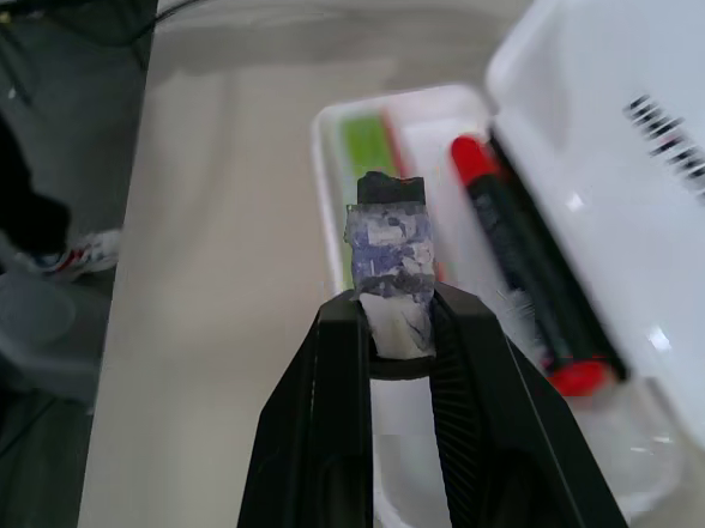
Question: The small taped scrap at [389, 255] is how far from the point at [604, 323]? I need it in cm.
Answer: Between the point at [604, 323] and the small taped scrap at [389, 255], the distance is 11.2 cm.

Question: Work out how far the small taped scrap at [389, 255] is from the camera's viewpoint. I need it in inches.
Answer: The camera is separated from the small taped scrap at [389, 255] by 3.6 in.

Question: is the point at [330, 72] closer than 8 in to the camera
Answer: No

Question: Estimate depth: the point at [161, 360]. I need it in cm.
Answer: The estimated depth of the point at [161, 360] from the camera is 18.9 cm.

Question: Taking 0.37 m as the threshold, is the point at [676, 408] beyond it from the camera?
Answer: No

